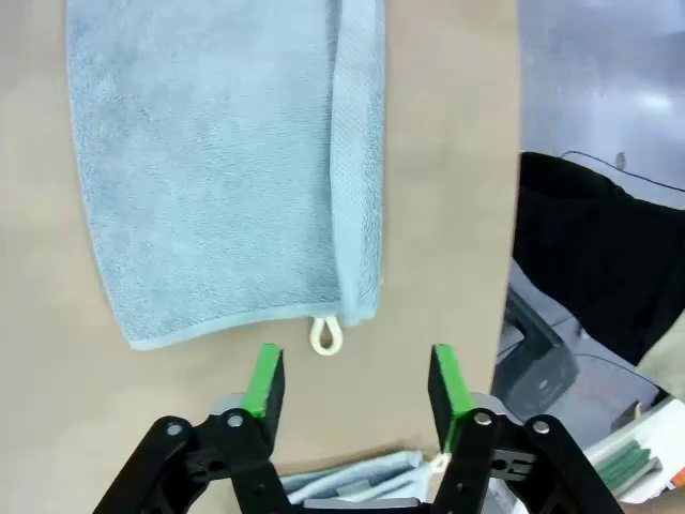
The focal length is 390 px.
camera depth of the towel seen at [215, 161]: 7.9 inches
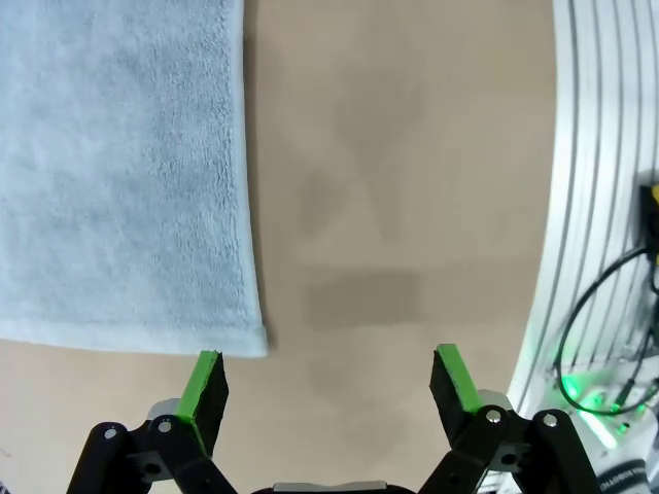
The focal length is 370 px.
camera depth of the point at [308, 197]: 6.5 inches
